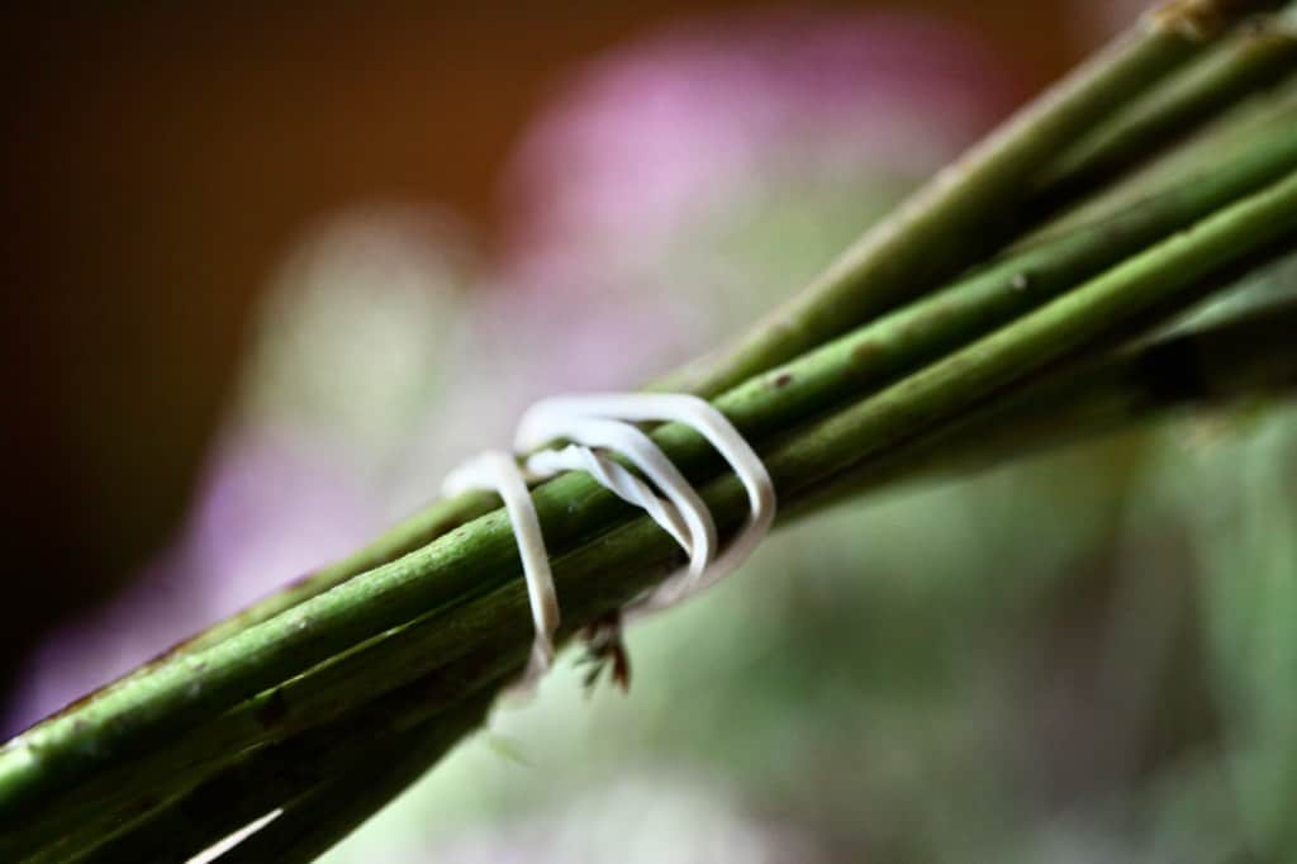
### Estimate how far from the lens the rubber band loop near x=622, y=482 is.
About 11.9 centimeters.

